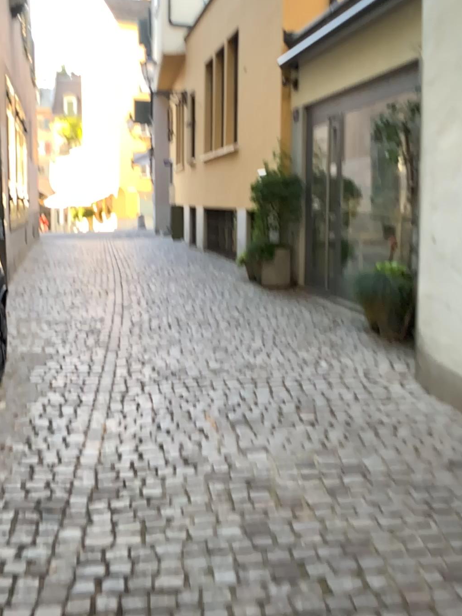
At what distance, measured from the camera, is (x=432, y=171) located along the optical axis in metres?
4.39

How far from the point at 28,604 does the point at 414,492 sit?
1.63 m

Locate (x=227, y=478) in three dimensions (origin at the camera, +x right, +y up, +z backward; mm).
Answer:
(-19, -762, -3307)

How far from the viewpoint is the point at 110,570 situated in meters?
2.54

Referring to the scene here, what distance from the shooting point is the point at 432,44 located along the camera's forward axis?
4.29 metres

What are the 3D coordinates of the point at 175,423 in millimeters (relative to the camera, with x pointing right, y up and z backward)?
(-307, -641, -4068)

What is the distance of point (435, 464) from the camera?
11.2ft

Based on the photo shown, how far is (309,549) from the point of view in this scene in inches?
104

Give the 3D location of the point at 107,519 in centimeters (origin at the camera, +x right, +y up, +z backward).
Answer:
(-49, -84, -293)

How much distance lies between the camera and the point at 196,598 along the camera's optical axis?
2.37 meters

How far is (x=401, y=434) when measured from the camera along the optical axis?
12.6ft

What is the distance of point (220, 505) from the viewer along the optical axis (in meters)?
3.03

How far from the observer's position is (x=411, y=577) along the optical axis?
2.46m
